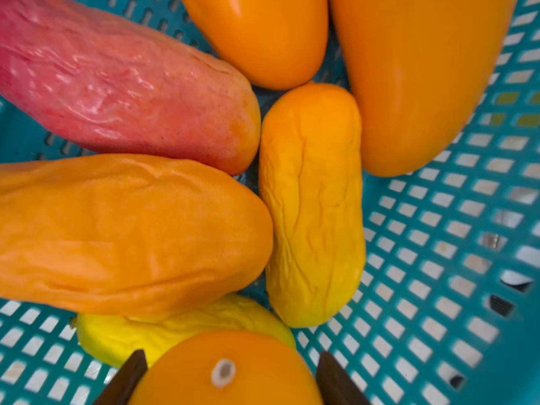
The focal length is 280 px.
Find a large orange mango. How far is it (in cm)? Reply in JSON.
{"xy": [135, 236], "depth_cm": 9.0}
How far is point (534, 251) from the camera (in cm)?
10.5
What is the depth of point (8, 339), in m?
0.132
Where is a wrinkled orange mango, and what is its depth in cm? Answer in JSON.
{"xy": [311, 169], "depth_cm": 11.5}
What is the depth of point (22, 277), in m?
0.086
